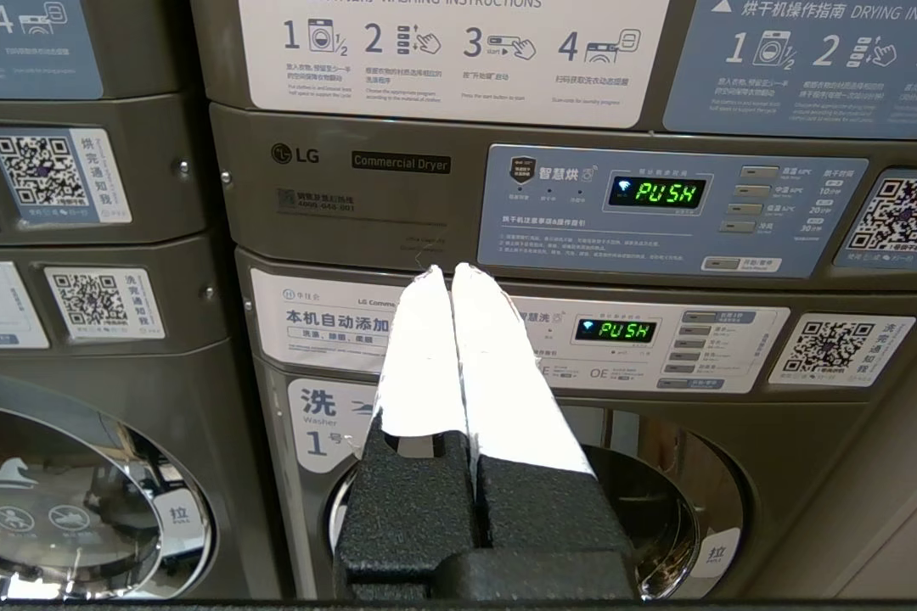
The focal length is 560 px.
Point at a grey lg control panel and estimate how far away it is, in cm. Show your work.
Location: (538, 204)
Edges: (482, 205), (840, 219)
Size in pixels = √((840 − 482)² + (219 − 205)²) = 358 px
True size ≈ 28.3 cm
Depth = focal length × true size / size in pixels = 560 × 28.3 / 358 = 44.3 cm
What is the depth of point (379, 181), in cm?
43.3
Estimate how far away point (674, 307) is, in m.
0.479
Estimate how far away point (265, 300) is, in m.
0.524
